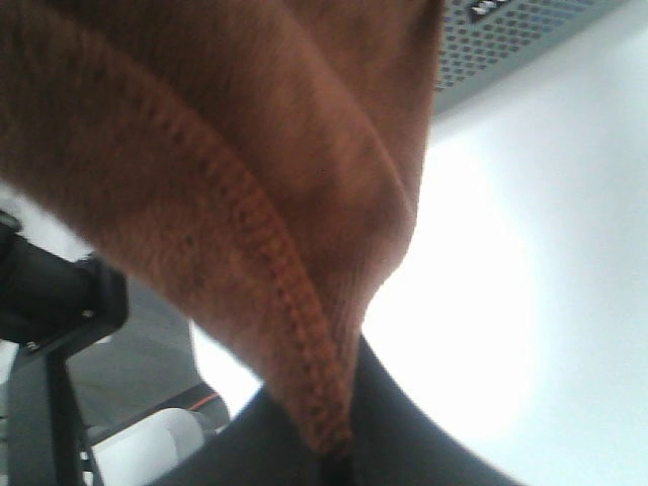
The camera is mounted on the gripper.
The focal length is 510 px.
Query: What's the camera's distance to point x=453, y=349 (inches)? No need to be exact. Leave out the unit.
Result: 15
Query: Which is at less depth: point x=537, y=118 or point x=582, y=384?
Result: point x=582, y=384
Query: Point x=616, y=129 is how far from the camera (inches)? No need to be exact. Leave out the unit.
Result: 16
Query: So how far away from us is point x=443, y=258 in this picture (inches)? No need to be exact. Leave out the unit.
Result: 16
Query: Point x=580, y=176 is further than point x=317, y=436 by how much (inches)? No need to be exact. Leave out the unit.
Result: 13
